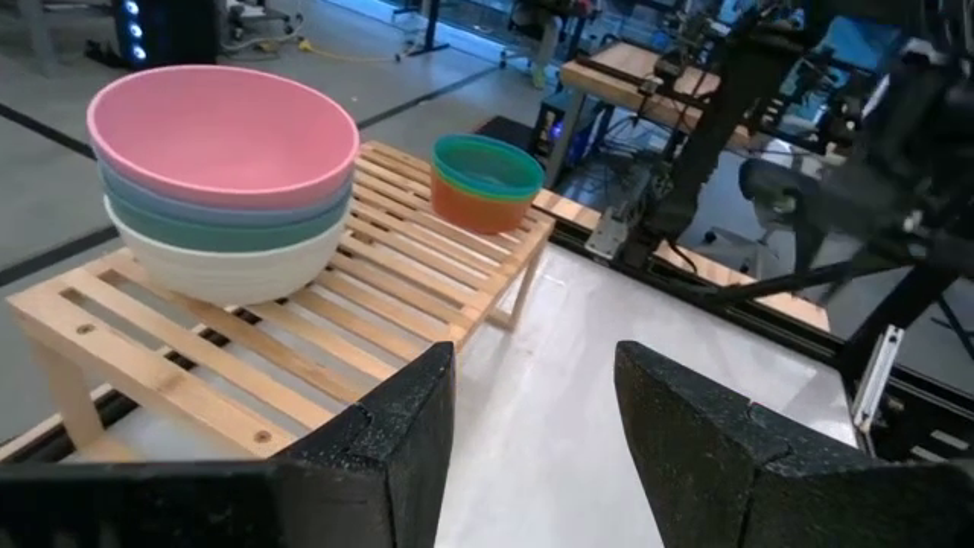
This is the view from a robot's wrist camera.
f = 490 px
What planar move lines the claw up with the magenta bowl at <224, 136>, no forward motion?
A. 20.1 cm left, then 3.2 cm up
B. 20.1 cm right, then 3.2 cm up
C. 20.1 cm left, then 3.2 cm down
D. 20.1 cm right, then 3.2 cm down
A
Along the direction of approach, how far does the magenta bowl at <224, 136> lie ahead of the tips?
A. 7.3 cm
B. 26.3 cm
C. 13.9 cm
D. 49.8 cm
B
